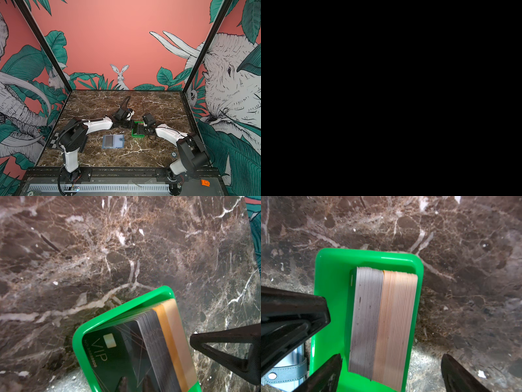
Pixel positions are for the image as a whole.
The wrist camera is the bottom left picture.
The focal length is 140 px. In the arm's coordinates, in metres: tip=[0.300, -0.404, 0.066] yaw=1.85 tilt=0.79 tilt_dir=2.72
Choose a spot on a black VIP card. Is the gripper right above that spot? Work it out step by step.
Black VIP card: pixel (111, 356)
Going straight down, the gripper lands at: (113, 371)
Offset right in the image: about -0.003 m
Offset up in the image: about 0.012 m
Image right, in the arm's axes = (cos(yaw), sin(yaw)) = (cos(1.85), sin(1.85)) = (-0.276, 0.961)
Image up, in the arm's axes = (-sin(yaw), cos(yaw)) = (-0.961, -0.276)
Move = offset right * image right + offset up * image up = -0.003 * (-0.276, 0.961) + 0.012 * (-0.961, -0.276) = (-0.011, -0.006) m
Goal = tip + move = (0.300, -0.404) + (-0.011, -0.006) = (0.289, -0.410) m
Length of the move = sqrt((-0.011)^2 + (-0.006)^2) = 0.013 m
Lined up (within 0.02 m)? 0.013 < 0.02, so yes
